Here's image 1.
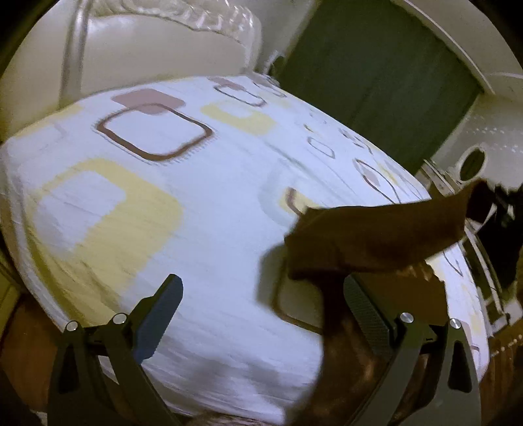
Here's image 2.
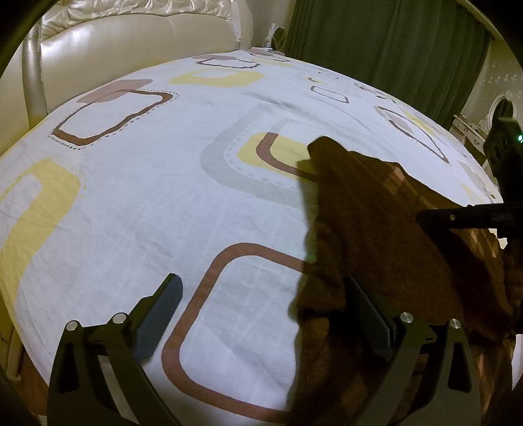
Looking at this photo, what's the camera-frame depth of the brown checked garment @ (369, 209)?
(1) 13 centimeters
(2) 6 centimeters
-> (1)
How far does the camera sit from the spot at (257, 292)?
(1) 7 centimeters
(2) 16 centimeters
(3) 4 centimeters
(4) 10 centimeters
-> (4)
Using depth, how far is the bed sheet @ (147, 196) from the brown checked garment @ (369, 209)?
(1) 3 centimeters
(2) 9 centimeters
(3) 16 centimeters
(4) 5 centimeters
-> (3)
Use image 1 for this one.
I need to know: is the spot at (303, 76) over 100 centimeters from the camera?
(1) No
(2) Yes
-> (2)
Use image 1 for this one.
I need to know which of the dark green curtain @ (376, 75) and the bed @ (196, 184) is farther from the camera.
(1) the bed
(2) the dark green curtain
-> (2)
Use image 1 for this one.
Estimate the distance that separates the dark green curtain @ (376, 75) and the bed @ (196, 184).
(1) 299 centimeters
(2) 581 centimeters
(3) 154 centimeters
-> (1)
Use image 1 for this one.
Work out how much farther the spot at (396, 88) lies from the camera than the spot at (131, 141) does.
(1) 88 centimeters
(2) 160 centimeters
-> (2)
